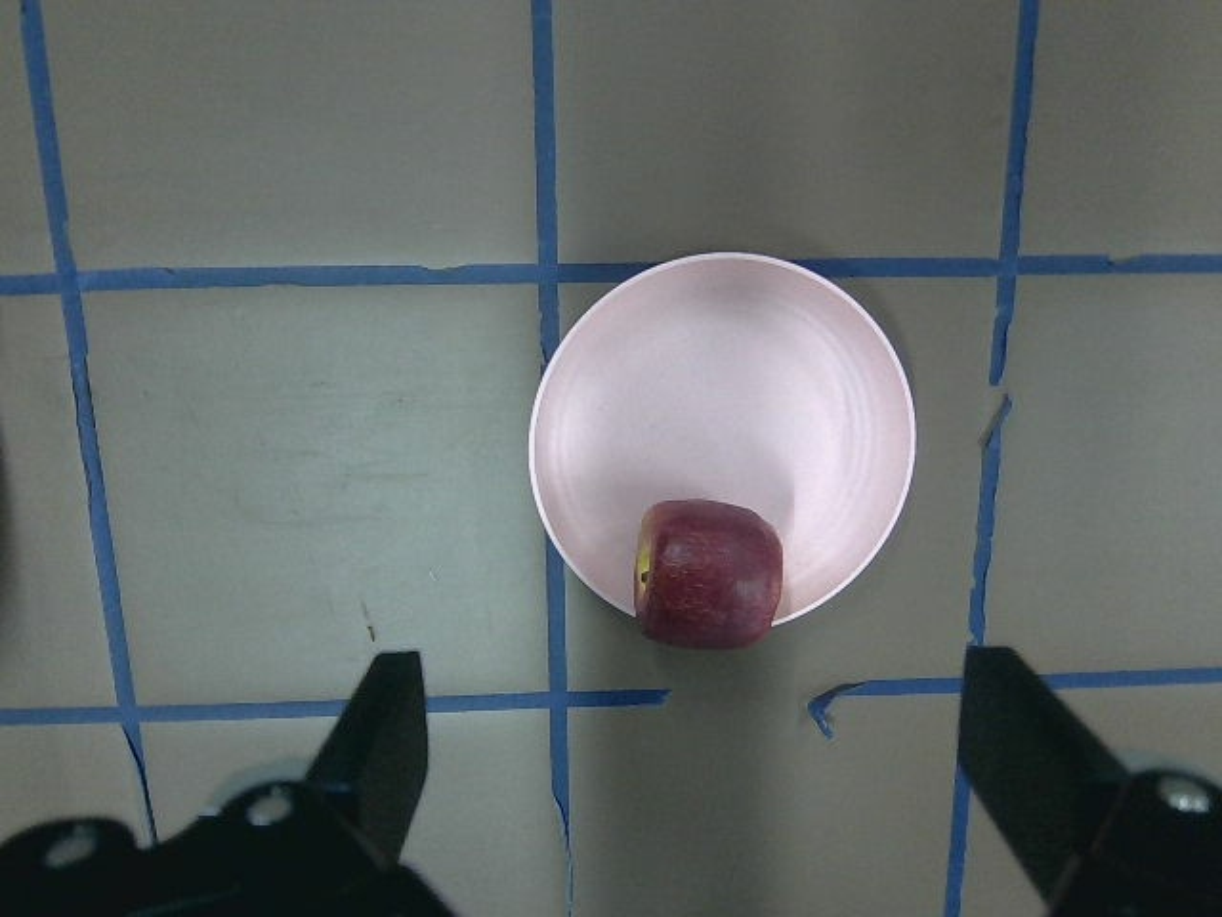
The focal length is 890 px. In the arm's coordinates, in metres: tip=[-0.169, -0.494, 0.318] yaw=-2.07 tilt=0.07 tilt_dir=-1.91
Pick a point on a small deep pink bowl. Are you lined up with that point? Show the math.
Small deep pink bowl: at (728, 377)
Where the gripper would land: (619, 411)
Error right in the image: about 0.057 m
Error up in the image: about 0.016 m
Image right, in the arm's axes = (cos(yaw), sin(yaw)) = (cos(-2.07), sin(-2.07)) = (-0.479, -0.878)
Image up, in the arm's axes = (-sin(yaw), cos(yaw)) = (0.878, -0.479)
Move = error right * image right + error up * image up = 0.057 * (-0.479, -0.878) + 0.016 * (0.878, -0.479) = (-0.013, -0.058) m
Target = tip + move = (-0.169, -0.494) + (-0.013, -0.058) = (-0.182, -0.552) m
Length of the move = sqrt((-0.013)^2 + (-0.058)^2) = 0.059 m
Lined up (within 0.02 m)? 0.059 >= 0.02, so no
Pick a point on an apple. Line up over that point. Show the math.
Apple: at (707, 587)
Where the gripper would land: (619, 411)
Error right in the image: about 0.036 m
Error up in the image: about -0.072 m
Image right, in the arm's axes = (cos(yaw), sin(yaw)) = (cos(-2.07), sin(-2.07)) = (-0.479, -0.878)
Image up, in the arm's axes = (-sin(yaw), cos(yaw)) = (0.878, -0.479)
Move = error right * image right + error up * image up = 0.036 * (-0.479, -0.878) + (-0.072) * (0.878, -0.479) = (-0.080, 0.003) m
Target = tip + move = (-0.169, -0.494) + (-0.080, 0.003) = (-0.249, -0.491) m
Length of the move = sqrt((-0.080)^2 + 0.003^2) = 0.080 m
Lined up before the move (within 0.02 m)? 0.080 >= 0.02, so no
